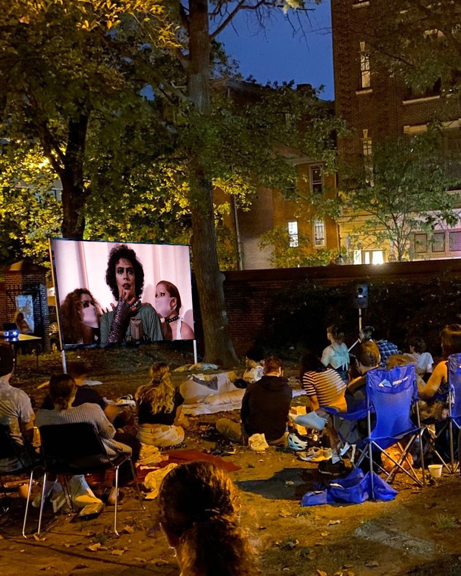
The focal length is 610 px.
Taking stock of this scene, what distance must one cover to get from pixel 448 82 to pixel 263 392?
11838 mm

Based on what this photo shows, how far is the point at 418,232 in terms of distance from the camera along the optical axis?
25.7 metres

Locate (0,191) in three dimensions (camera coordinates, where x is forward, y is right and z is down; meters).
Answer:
(19.55, -7.41, -3.10)

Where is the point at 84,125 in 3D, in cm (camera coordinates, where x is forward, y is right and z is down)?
(1578, -382, -426)

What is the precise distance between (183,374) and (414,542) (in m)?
9.22

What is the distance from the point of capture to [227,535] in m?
1.64

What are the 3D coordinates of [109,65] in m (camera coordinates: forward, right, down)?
(12.93, -2.61, -4.79)

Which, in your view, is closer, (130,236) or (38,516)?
(38,516)

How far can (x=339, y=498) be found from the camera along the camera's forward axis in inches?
204

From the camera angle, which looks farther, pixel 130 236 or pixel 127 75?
pixel 130 236

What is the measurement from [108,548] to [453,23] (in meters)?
12.5

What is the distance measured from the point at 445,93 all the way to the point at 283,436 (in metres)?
12.1

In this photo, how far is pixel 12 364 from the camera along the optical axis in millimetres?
5543

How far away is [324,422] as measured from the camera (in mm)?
6752

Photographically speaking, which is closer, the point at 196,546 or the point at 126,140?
the point at 196,546

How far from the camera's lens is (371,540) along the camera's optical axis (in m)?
4.37

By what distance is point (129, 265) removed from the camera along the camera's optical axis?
11.9 metres

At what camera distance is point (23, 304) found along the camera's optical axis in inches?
742

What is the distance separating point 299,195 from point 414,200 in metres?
7.43

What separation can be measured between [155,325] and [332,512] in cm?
798

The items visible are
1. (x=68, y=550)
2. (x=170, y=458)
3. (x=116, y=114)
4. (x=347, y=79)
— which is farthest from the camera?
(x=347, y=79)

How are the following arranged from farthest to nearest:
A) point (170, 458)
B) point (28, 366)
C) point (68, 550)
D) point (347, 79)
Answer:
point (347, 79) → point (28, 366) → point (170, 458) → point (68, 550)

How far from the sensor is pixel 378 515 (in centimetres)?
483
